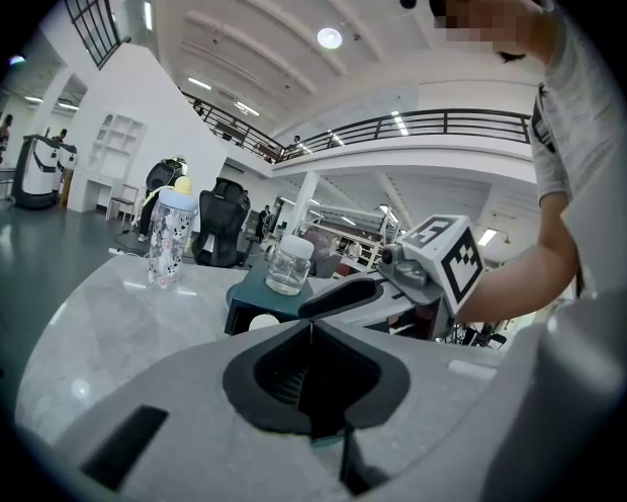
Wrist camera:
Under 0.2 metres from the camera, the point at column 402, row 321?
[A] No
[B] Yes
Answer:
B
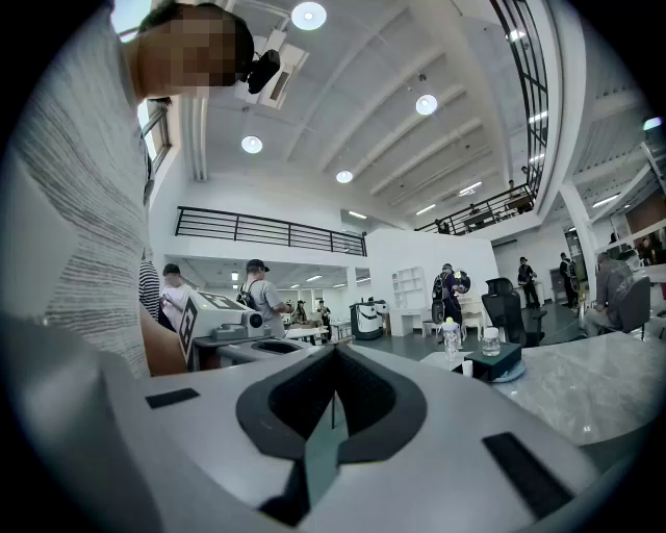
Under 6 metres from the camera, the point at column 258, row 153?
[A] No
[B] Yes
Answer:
B
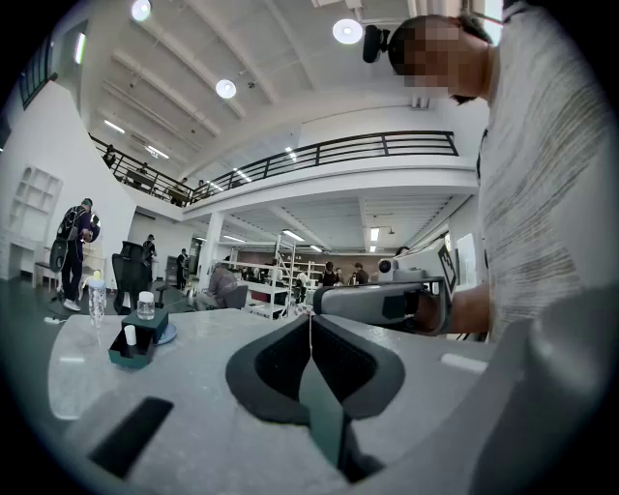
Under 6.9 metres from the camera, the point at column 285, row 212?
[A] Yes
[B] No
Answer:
A
